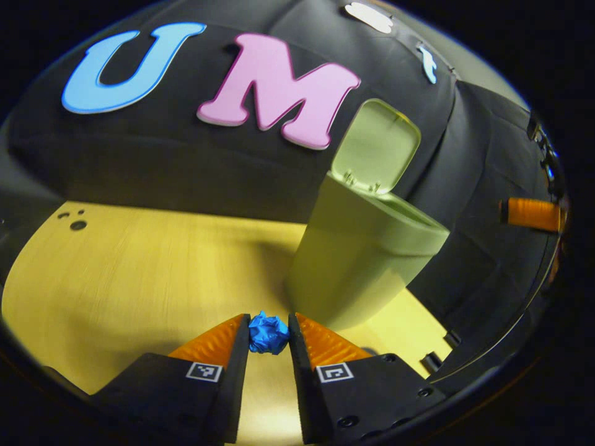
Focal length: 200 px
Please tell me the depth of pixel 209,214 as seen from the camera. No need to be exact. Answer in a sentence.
The z-distance from the camera to pixel 209,214 is 55 cm.
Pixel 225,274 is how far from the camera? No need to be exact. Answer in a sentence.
Pixel 225,274 is at a depth of 40 cm.
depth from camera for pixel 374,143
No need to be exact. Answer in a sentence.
In this image, the depth of pixel 374,143 is roughly 34 cm.
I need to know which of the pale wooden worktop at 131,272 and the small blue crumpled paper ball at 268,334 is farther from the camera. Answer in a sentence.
For the pale wooden worktop at 131,272 versus the small blue crumpled paper ball at 268,334, the deeper object is the pale wooden worktop.
